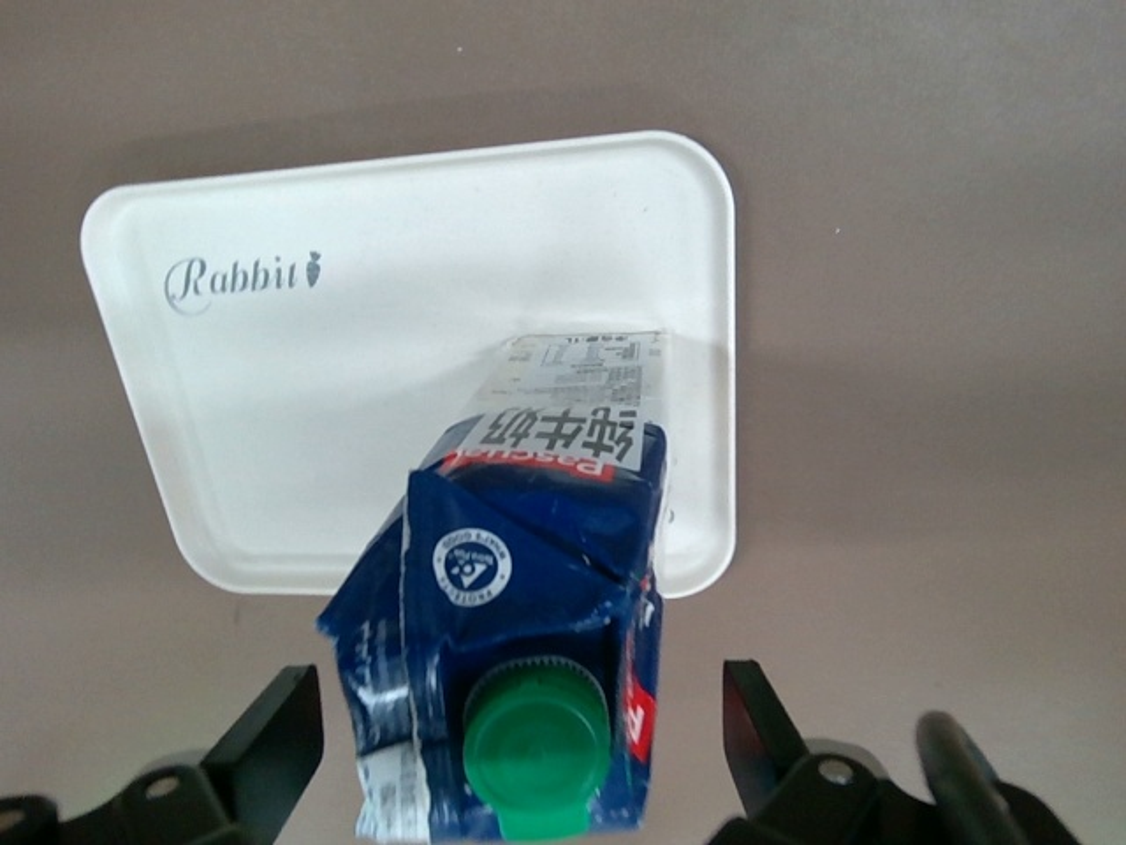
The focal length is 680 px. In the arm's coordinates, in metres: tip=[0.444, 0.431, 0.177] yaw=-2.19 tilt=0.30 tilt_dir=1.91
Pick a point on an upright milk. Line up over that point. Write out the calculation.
Upright milk: at (511, 636)
Where the gripper would land: (522, 673)
Offset right in the picture ≈ 0.003 m
Offset up in the picture ≈ 0.025 m
Picture right, in the arm's axes = (cos(yaw), sin(yaw)) = (cos(-2.19), sin(-2.19)) = (-0.580, -0.814)
Picture up, in the arm's axes = (-sin(yaw), cos(yaw)) = (0.814, -0.580)
Move = offset right * picture right + offset up * picture up = 0.003 * (-0.580, -0.814) + 0.025 * (0.814, -0.580) = (0.019, -0.017) m
Goal = tip + move = (0.444, 0.431) + (0.019, -0.017) = (0.463, 0.414) m
Length of the move = sqrt(0.019^2 + (-0.017)^2) = 0.025 m
Lined up before the move (within 0.02 m)? 0.025 >= 0.02, so no
